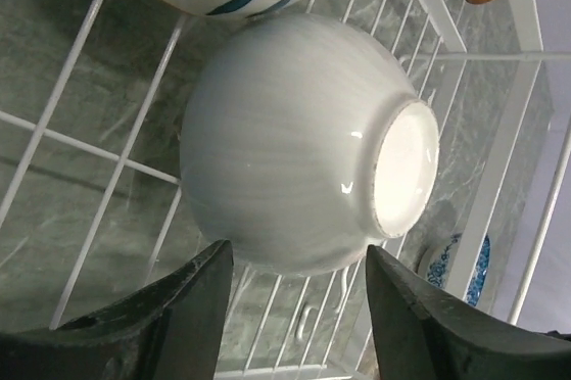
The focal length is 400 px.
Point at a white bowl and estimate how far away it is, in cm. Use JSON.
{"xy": [310, 140], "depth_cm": 13.2}
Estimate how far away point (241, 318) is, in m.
0.264
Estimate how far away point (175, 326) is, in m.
0.082
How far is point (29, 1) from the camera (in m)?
0.143
